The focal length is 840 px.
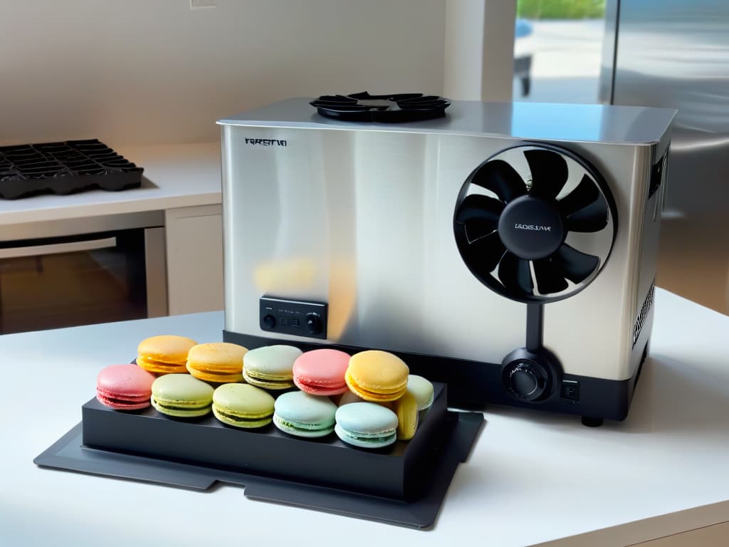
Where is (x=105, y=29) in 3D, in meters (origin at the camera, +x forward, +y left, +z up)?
(2.39, 0.74, 0.70)

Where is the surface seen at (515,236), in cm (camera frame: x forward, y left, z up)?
(83, -15, 4)

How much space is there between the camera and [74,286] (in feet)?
6.51

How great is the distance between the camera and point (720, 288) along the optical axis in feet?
8.55

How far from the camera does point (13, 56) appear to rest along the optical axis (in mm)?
2301

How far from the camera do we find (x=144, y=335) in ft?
3.74

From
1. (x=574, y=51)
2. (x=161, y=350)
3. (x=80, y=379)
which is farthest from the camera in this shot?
(x=574, y=51)

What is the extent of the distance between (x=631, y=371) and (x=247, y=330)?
0.45 m

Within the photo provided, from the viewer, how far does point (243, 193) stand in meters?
0.97

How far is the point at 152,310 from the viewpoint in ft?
6.75

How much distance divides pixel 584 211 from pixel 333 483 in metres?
0.36

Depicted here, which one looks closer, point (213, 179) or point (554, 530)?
point (554, 530)

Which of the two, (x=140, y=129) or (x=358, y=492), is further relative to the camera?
(x=140, y=129)

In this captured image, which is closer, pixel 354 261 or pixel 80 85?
pixel 354 261

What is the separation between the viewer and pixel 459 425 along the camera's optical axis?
90 cm

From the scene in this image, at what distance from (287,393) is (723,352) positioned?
2.02 ft

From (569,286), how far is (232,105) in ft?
6.36

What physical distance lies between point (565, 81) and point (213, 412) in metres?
9.69

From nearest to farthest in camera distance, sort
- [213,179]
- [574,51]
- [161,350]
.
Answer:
[161,350] < [213,179] < [574,51]

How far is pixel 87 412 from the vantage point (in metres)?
0.82

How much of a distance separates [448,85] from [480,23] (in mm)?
353

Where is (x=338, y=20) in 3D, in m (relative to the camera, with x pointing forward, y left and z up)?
(2.66, 0.08, 0.80)

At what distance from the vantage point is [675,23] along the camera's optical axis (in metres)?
2.56
